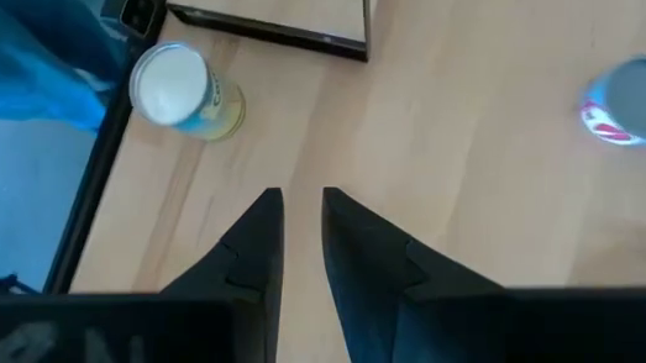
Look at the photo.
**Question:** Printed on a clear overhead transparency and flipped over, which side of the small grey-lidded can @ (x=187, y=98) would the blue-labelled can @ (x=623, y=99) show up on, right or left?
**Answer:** Left

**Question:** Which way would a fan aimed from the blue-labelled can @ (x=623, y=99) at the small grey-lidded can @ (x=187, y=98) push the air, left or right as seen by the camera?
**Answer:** Left

